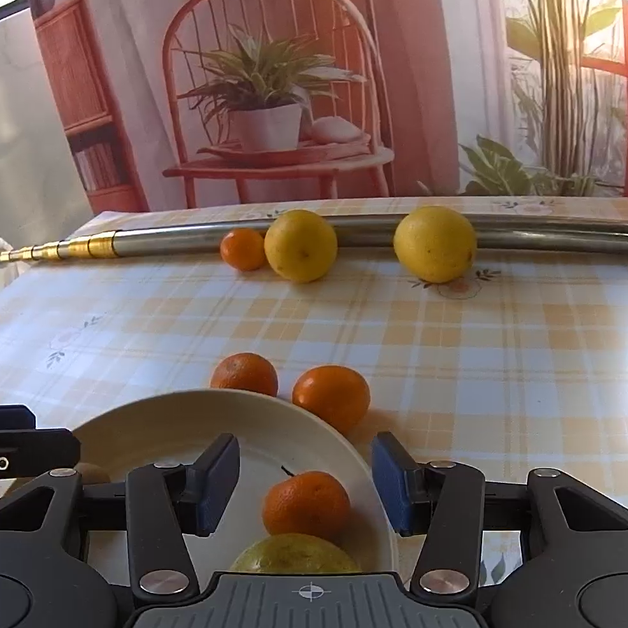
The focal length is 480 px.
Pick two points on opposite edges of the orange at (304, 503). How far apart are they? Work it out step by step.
Physical size ≈ 3.4 cm
Opposite edges: (264, 501), (350, 507)
Size in the image = √((350 − 264)² + (507 − 501)²) = 86 px
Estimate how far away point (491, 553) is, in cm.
16.7
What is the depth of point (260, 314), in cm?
34.6
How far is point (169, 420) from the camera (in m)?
0.24
